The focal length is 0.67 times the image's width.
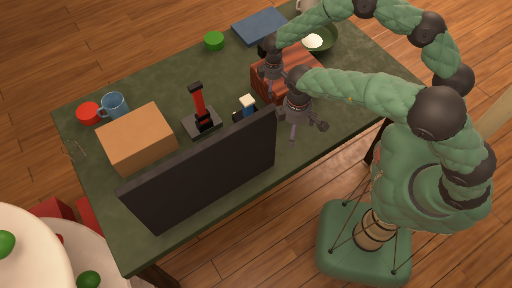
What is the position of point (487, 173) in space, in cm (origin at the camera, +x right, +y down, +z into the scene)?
(47.1, 6.0, 70.6)

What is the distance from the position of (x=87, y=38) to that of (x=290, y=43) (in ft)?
8.300

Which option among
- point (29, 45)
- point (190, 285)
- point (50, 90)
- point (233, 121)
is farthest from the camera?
point (29, 45)

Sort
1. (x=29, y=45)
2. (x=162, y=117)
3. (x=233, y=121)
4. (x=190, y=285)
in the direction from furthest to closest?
1. (x=29, y=45)
2. (x=190, y=285)
3. (x=233, y=121)
4. (x=162, y=117)

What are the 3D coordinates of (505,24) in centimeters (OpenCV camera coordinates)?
(220.4, -105.6, 306.4)

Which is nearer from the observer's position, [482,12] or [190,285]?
[190,285]

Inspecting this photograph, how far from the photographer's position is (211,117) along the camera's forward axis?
157.6 centimetres

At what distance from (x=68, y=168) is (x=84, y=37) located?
1.305 m

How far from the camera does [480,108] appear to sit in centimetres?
261.8

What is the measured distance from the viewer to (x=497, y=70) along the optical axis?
2.802 metres

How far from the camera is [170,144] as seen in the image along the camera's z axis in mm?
1481

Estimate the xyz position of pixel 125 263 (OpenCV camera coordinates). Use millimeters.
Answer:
(-489, 448, 1299)

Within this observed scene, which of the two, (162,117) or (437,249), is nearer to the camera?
(162,117)

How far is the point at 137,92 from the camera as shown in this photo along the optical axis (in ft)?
5.596

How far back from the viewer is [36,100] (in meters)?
2.726

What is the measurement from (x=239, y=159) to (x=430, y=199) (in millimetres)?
623

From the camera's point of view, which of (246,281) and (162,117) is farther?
(246,281)

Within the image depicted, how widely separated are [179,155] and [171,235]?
0.451 metres

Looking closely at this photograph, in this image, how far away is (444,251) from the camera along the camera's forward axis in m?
2.098

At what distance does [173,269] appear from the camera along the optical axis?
6.797 ft

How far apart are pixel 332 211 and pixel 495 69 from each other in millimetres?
1955

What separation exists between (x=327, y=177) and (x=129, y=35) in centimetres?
212.3

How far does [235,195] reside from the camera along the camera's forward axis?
1427 mm
